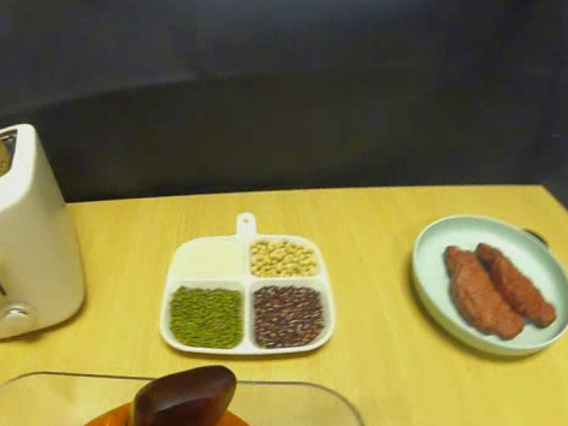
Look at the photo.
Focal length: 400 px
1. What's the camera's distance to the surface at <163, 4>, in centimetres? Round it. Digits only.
36
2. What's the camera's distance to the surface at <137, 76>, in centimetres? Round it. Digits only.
40
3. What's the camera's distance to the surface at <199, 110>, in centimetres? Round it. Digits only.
44
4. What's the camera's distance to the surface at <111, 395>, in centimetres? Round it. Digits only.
24
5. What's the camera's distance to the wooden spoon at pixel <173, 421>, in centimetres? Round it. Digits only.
8
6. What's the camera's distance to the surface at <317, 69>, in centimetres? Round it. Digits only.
44
